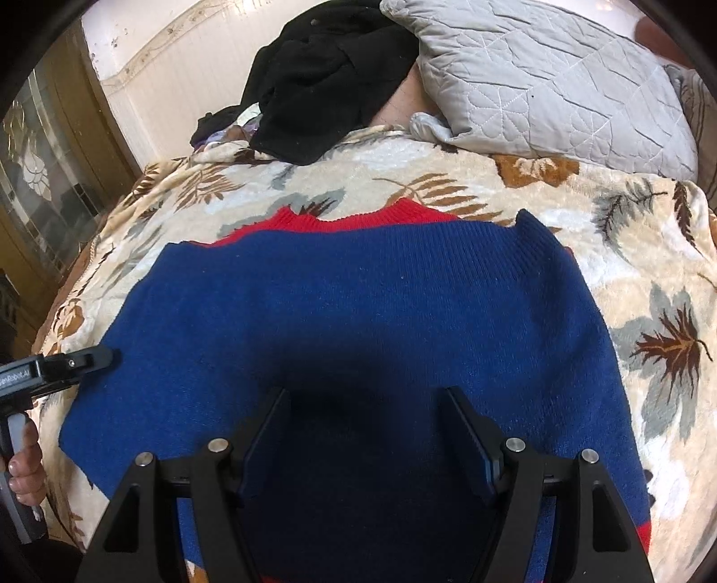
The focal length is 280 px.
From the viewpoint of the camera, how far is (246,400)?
120mm

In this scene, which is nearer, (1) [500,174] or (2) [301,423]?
(2) [301,423]

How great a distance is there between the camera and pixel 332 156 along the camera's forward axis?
343 mm

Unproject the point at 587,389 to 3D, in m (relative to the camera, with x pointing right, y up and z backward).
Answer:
(0.102, -0.033, -0.092)

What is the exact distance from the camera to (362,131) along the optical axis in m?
0.38

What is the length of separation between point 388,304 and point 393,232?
0.07 meters

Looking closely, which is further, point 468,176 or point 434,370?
point 468,176

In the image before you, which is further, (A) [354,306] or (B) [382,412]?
(A) [354,306]

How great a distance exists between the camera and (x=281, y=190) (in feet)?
1.02

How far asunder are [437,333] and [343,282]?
0.06m

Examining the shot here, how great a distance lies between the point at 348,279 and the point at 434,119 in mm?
304

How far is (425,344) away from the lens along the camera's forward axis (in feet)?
0.43

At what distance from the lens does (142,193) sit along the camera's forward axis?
455 mm

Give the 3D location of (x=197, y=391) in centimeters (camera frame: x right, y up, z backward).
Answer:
(-8.9, -4.0, -12.5)

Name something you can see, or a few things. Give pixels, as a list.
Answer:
- grey quilted pillow (552, 85)

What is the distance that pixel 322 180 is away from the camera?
0.30 m

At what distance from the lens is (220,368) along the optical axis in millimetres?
132

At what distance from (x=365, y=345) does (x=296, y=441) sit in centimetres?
5.6
